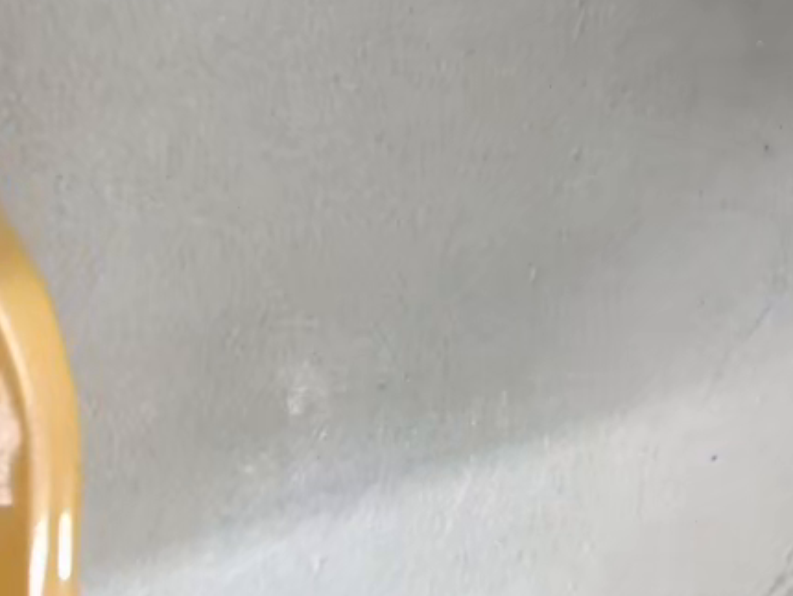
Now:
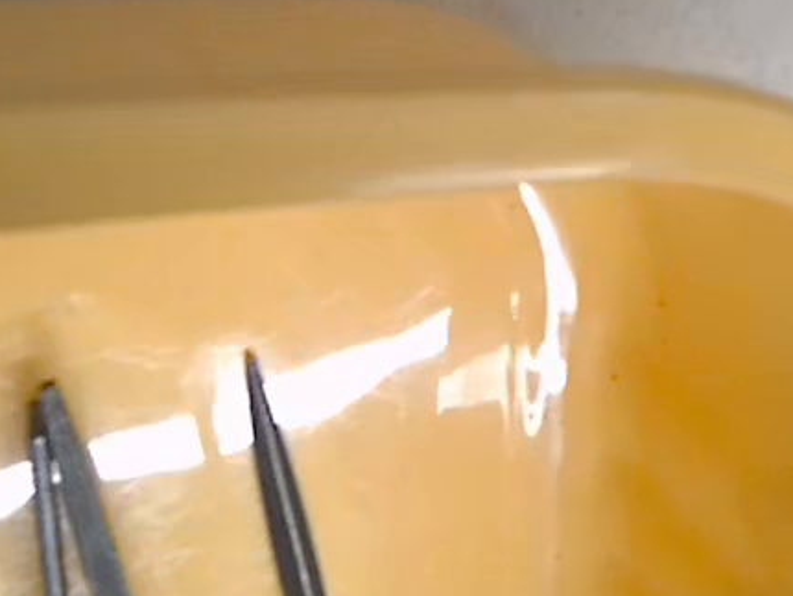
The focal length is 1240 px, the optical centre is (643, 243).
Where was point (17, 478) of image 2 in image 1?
out of view
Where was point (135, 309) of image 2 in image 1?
out of view
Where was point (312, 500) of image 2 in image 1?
out of view
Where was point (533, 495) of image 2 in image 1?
out of view
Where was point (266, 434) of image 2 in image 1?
out of view
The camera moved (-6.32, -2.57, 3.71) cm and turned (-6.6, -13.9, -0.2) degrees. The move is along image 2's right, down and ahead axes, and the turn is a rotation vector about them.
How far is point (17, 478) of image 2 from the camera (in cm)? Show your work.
Match in image 1: out of view, so can't triangulate
Depth ~ 13.4 cm
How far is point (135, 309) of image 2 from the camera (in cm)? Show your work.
Match in image 1: out of view, so can't triangulate
Depth ~ 13.2 cm
